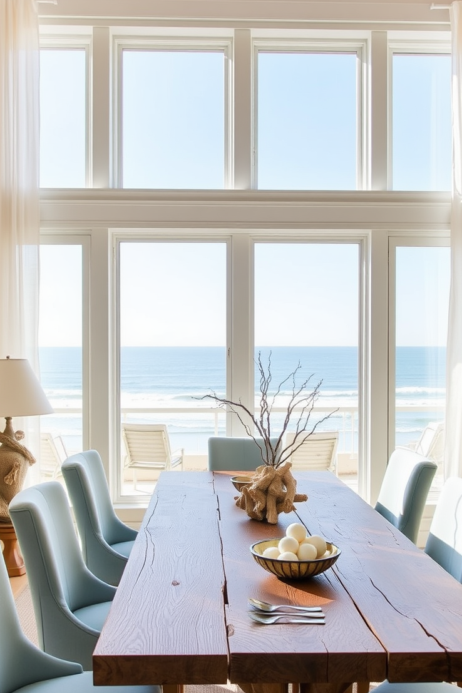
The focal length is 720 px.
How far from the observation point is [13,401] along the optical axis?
13.0ft

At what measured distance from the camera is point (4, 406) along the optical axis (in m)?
3.95

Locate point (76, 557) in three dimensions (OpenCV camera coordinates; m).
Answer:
(-0.55, 0.75, 2.51)

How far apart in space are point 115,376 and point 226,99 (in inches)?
81.6

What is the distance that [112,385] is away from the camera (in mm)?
4951

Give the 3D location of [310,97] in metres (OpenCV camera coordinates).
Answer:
(0.56, -1.74, 5.14)

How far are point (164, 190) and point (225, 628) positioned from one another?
12.3 feet

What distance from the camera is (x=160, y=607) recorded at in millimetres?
1737

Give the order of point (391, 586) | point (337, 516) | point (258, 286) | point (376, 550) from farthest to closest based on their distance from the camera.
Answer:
point (258, 286), point (337, 516), point (376, 550), point (391, 586)

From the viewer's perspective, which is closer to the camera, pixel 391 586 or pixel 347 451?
pixel 391 586

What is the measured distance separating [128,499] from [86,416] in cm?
64

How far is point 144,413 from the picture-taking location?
5.03 meters

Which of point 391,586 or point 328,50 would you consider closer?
point 391,586

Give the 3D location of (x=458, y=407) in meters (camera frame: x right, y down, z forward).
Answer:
(1.51, 0.41, 4.74)

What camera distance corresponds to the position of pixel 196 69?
5.12 m

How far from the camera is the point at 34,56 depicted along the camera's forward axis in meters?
4.80

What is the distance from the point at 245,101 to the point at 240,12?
55 centimetres

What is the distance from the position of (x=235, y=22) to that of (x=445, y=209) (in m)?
1.90

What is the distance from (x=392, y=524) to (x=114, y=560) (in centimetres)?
112

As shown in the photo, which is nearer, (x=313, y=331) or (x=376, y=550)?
(x=376, y=550)

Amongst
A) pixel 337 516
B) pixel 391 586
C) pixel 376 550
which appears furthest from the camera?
pixel 337 516

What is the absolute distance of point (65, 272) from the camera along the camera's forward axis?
4977mm

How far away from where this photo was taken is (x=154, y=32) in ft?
16.5
